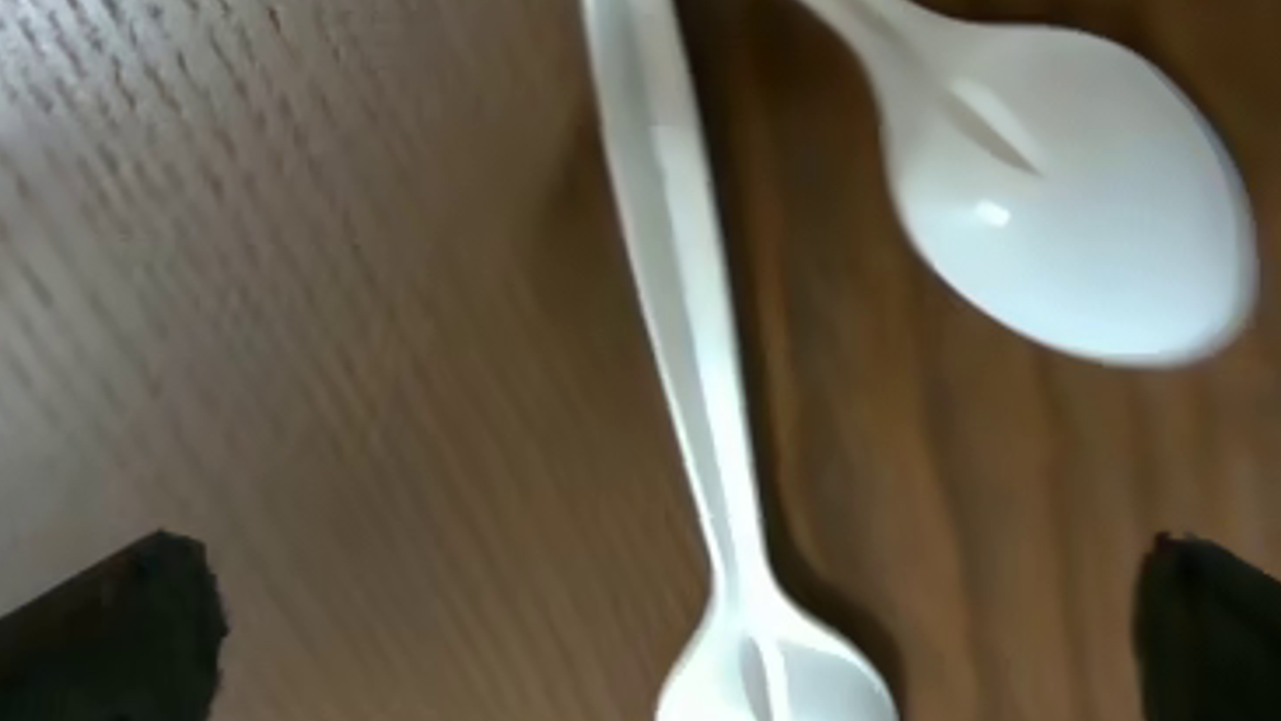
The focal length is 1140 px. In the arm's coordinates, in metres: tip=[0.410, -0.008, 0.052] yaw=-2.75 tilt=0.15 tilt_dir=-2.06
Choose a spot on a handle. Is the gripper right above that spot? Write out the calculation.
Handle: pixel (649, 124)
Spot straight below the gripper: (602, 291)
Error right in the image ≈ 0.006 m
Error up in the image ≈ 0.022 m
Image right, in the arm's axes = (cos(yaw), sin(yaw)) = (cos(-2.75), sin(-2.75)) = (-0.924, -0.382)
Image up, in the arm's axes = (-sin(yaw), cos(yaw)) = (0.382, -0.924)
Move = error right * image right + error up * image up = 0.006 * (-0.924, -0.382) + 0.022 * (0.382, -0.924) = (0.003, -0.023) m
New position = tip + move = (0.410, -0.008) + (0.003, -0.023) = (0.413, -0.031) m
Length of the move = sqrt(0.003^2 + (-0.023)^2) = 0.023 m
Lined up (within 0.02 m)? 0.023 >= 0.02, so no
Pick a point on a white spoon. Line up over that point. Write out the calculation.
White spoon: pixel (775, 715)
Spot straight below the gripper: (602, 291)
Error right in the image ≈ 0.027 m
Error up in the image ≈ -0.074 m
Image right, in the arm's axes = (cos(yaw), sin(yaw)) = (cos(-2.75), sin(-2.75)) = (-0.924, -0.382)
Image up, in the arm's axes = (-sin(yaw), cos(yaw)) = (0.382, -0.924)
Move = error right * image right + error up * image up = 0.027 * (-0.924, -0.382) + (-0.074) * (0.382, -0.924) = (-0.053, 0.058) m
New position = tip + move = (0.410, -0.008) + (-0.053, 0.058) = (0.357, 0.050) m
Length of the move = sqrt((-0.053)^2 + 0.058^2) = 0.079 m
Lined up before moving (within 0.02 m)? 0.079 >= 0.02, so no
